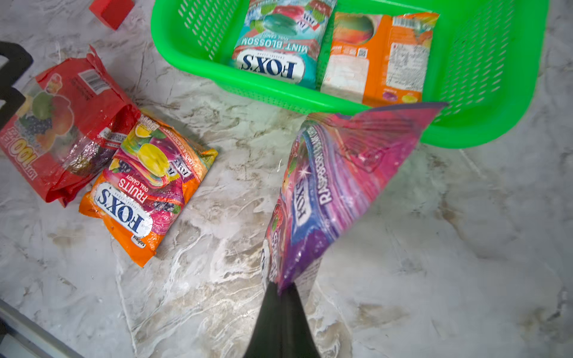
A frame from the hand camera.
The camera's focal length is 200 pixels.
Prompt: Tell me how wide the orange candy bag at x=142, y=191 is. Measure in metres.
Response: Roughly 0.118m.

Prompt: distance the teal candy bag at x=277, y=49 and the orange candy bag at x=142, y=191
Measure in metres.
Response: Close to 0.253m.

